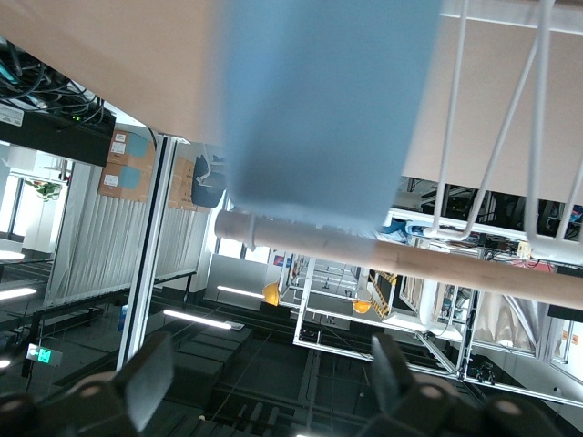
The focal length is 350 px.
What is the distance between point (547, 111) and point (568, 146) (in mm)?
122

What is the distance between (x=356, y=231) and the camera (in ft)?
0.44

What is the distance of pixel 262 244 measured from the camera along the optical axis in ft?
0.52

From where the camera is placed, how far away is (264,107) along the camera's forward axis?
13.2cm

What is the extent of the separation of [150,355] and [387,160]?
0.365ft

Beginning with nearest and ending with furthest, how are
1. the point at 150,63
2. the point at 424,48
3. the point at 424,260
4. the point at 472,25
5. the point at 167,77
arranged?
the point at 424,48 < the point at 424,260 < the point at 472,25 < the point at 150,63 < the point at 167,77

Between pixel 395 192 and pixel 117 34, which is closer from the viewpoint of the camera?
pixel 395 192

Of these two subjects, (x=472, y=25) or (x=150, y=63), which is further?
(x=150, y=63)

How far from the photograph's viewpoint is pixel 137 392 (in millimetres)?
117

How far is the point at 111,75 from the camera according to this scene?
504 millimetres

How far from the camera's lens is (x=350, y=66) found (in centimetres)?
12.3

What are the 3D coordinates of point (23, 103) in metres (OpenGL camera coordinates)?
(-0.472, 0.207, -0.610)

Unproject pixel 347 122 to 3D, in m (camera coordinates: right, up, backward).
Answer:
(0.019, 0.036, -0.126)

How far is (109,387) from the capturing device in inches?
4.24

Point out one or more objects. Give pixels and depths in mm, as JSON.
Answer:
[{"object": "light-blue cup", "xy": [318, 109], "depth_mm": 127}]

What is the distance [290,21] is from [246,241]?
0.293ft

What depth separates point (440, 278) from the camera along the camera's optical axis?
153 millimetres

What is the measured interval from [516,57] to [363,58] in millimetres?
233
